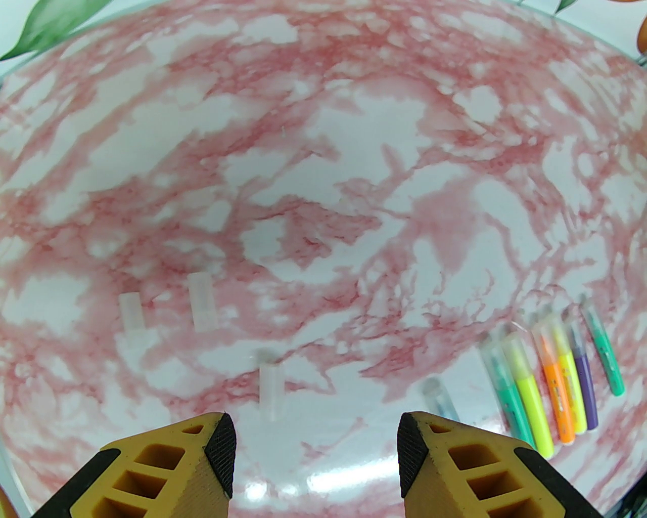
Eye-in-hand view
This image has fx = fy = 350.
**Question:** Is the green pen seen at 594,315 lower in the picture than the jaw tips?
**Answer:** No

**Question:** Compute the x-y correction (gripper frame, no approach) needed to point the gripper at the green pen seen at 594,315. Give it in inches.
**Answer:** 10.6 inches to the right, 2.6 inches down

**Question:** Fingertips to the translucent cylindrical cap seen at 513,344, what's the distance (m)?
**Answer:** 0.196 meters

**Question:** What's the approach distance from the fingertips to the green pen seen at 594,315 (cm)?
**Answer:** 10.8 centimeters

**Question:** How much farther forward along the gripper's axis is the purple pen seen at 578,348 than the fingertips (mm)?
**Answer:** 84 millimeters

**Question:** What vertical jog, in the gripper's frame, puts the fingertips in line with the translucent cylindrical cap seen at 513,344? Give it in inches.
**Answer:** 2.8 inches down

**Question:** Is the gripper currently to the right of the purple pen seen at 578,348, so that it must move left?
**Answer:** No

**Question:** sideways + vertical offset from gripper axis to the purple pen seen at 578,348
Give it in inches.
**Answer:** 9.1 inches to the right, 3.1 inches down

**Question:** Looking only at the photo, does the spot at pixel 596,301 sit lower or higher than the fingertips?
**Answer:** Higher

